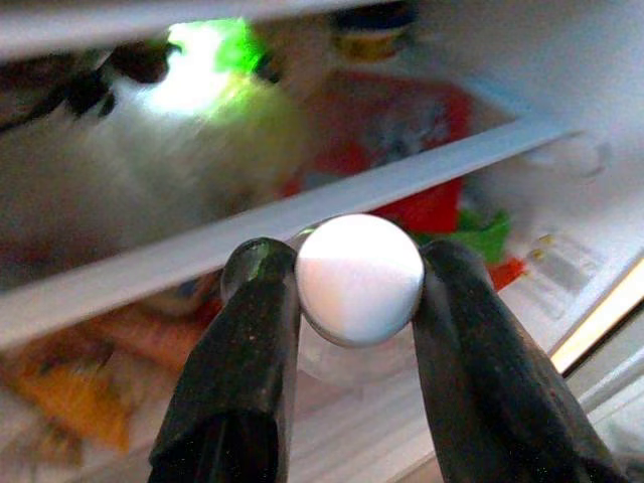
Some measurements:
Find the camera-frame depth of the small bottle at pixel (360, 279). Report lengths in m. 0.088 m
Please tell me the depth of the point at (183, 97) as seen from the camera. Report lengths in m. 0.453 m
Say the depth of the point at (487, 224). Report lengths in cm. 43.2 cm
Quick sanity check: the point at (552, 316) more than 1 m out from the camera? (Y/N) N
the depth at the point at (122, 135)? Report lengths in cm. 41.6 cm
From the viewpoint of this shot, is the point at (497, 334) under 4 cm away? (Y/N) N
